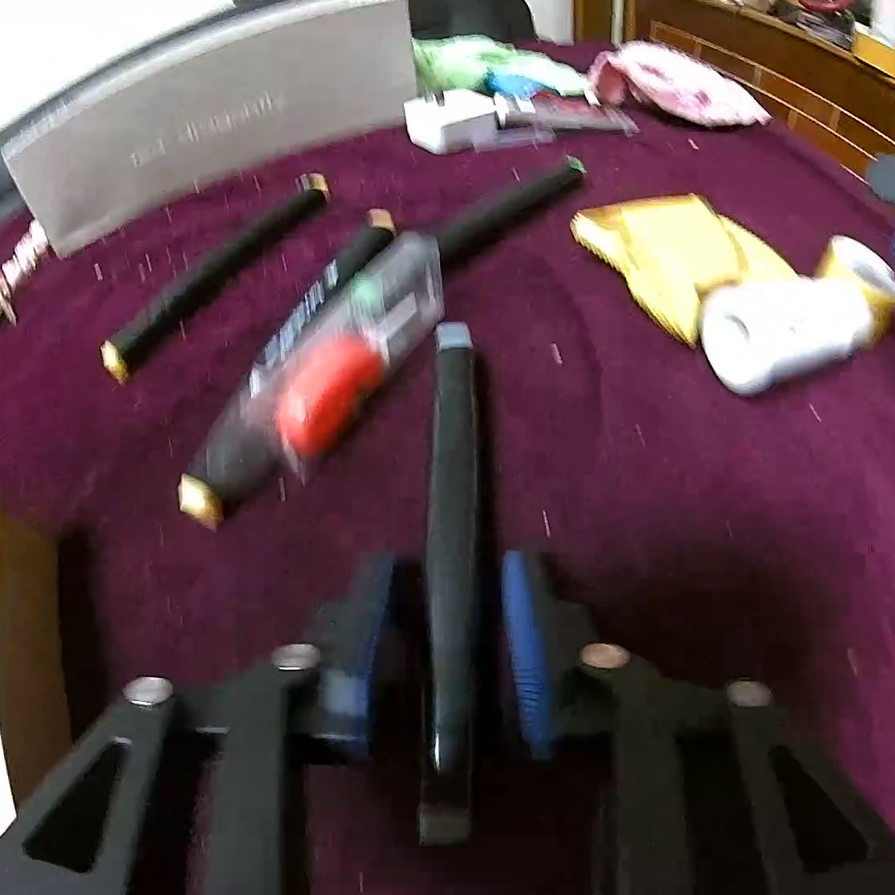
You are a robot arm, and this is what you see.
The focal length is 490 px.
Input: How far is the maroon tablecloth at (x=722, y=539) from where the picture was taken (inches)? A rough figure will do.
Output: 5 in
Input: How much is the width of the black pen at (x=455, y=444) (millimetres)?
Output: 14 mm
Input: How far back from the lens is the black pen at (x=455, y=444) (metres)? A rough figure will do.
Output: 0.14 m
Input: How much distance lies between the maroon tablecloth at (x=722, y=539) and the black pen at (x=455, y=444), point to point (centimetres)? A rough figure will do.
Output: 8 cm
